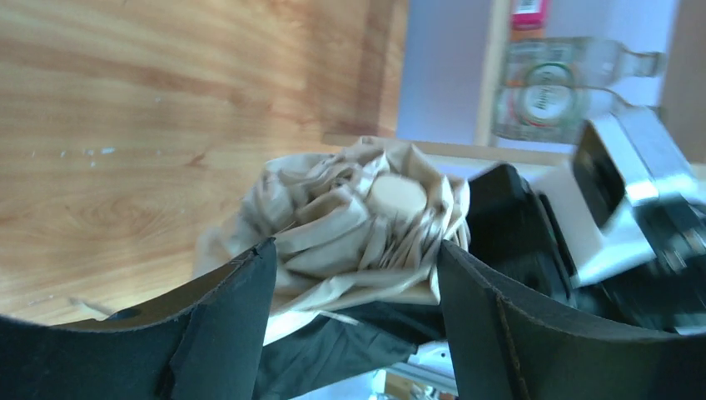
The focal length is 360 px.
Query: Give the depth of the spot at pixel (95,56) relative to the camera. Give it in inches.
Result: 9.0
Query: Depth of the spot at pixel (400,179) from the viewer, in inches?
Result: 5.6
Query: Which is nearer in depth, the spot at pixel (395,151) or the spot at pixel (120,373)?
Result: spot at pixel (120,373)
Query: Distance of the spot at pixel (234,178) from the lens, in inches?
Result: 14.1
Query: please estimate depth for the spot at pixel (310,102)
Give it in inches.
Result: 18.0
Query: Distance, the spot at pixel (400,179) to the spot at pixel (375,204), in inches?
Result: 0.6
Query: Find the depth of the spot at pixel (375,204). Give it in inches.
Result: 5.4
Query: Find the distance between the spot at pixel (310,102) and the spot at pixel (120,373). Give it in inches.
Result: 17.1
